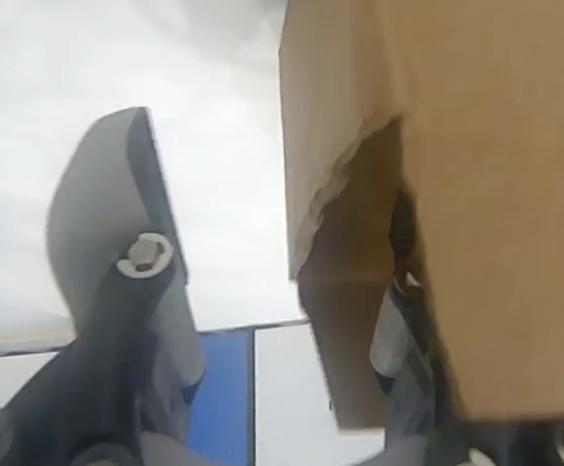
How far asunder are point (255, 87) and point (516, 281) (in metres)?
0.137

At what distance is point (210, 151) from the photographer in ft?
0.756

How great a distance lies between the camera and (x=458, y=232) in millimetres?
70

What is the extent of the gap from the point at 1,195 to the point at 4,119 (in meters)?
0.088

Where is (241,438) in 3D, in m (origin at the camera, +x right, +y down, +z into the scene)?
(-0.257, 1.306, 3.309)

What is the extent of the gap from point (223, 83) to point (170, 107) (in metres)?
0.029

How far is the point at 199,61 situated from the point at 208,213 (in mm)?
141

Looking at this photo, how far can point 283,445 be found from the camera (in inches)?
125.33

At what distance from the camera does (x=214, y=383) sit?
11.609 feet

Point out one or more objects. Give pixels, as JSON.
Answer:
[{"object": "brown carton", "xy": [531, 118]}]

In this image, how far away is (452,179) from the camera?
0.071 meters

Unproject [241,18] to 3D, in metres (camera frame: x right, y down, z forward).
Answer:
(-0.013, -0.068, 0.149)

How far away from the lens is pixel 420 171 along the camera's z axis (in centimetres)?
7.1

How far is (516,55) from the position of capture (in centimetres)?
7.5

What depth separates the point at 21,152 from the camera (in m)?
0.229
